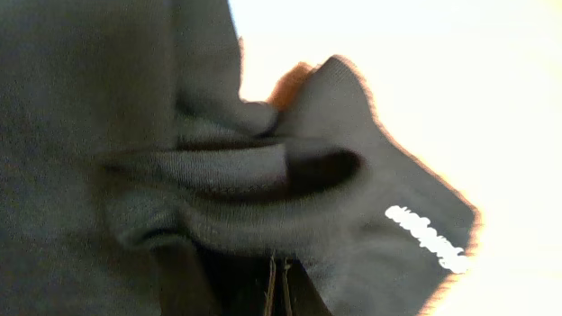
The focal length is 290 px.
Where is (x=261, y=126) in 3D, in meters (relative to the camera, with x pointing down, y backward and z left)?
(-0.015, -0.143, 0.009)

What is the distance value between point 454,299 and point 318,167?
160 mm

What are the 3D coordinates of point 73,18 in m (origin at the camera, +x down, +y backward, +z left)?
(-0.060, -0.125, 0.090)

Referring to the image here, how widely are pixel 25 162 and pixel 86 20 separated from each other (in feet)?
0.22

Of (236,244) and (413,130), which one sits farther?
(413,130)

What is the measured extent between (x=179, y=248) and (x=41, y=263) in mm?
64

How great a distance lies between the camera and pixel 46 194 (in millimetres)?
129

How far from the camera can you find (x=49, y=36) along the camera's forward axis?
12.3cm

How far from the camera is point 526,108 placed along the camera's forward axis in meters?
0.21

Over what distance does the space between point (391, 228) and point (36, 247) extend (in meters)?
0.19

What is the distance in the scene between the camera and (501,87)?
0.20m

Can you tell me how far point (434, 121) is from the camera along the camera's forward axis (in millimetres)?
183

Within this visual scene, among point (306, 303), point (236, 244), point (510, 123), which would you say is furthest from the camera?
point (510, 123)

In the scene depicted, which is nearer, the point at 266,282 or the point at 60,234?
the point at 266,282

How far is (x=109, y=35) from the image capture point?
12.9cm

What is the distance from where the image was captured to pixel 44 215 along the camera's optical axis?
0.425 ft

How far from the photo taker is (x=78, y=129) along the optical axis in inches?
5.10

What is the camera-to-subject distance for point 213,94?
138 millimetres

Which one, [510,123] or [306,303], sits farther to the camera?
[510,123]

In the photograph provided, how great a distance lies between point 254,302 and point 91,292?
0.393 feet

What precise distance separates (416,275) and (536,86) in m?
0.16

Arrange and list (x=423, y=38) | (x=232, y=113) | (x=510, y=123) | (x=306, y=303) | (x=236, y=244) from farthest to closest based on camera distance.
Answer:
1. (x=510, y=123)
2. (x=423, y=38)
3. (x=232, y=113)
4. (x=236, y=244)
5. (x=306, y=303)

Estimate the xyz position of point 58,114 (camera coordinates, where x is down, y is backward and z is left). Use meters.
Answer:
(-0.019, -0.127, 0.098)
